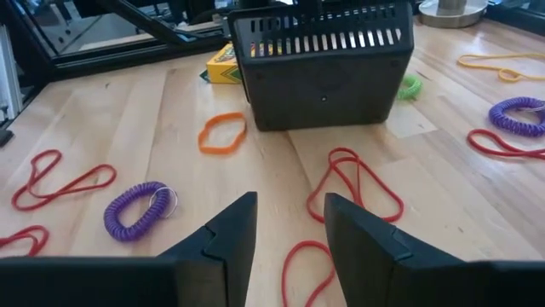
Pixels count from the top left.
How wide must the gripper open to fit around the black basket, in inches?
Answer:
5.2
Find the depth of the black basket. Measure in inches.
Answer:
8.6
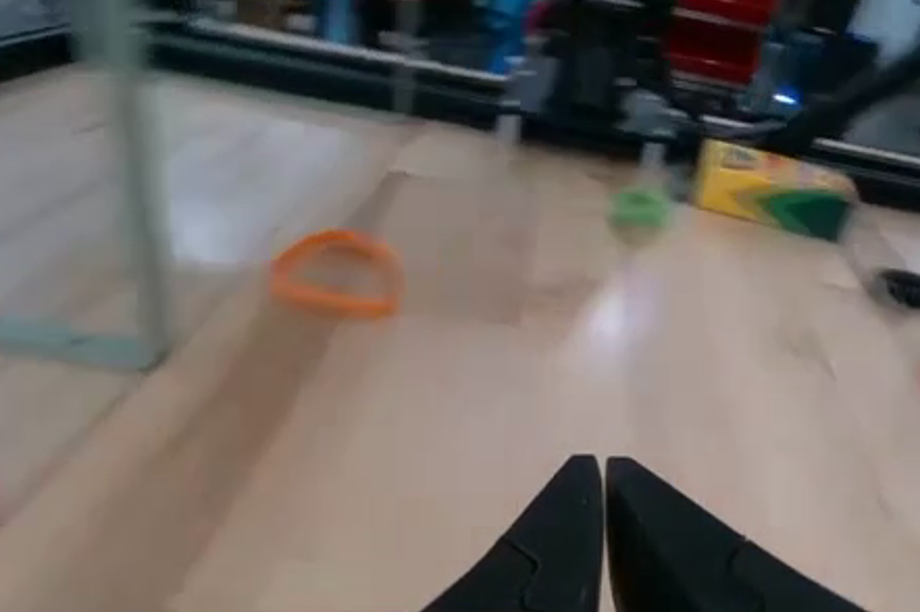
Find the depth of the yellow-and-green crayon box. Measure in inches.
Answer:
16.6
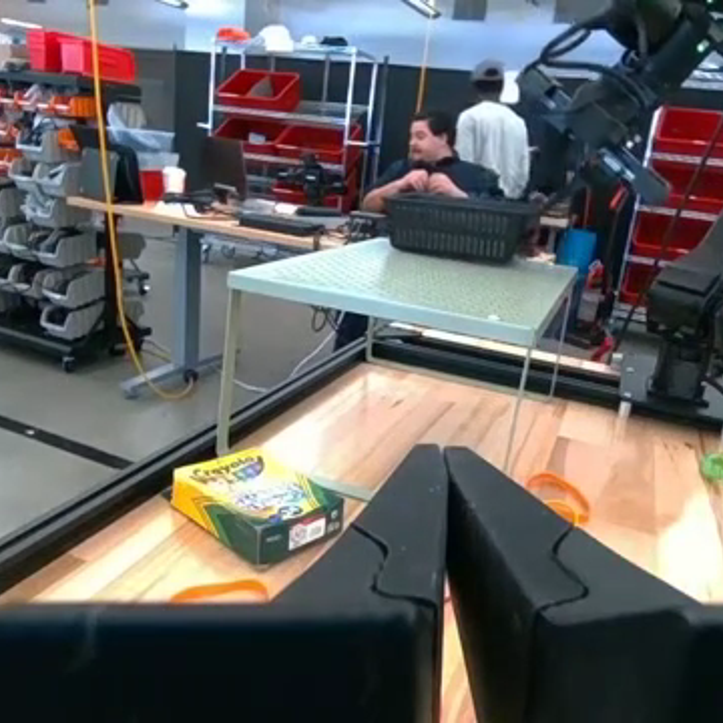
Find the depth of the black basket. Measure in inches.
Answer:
24.8
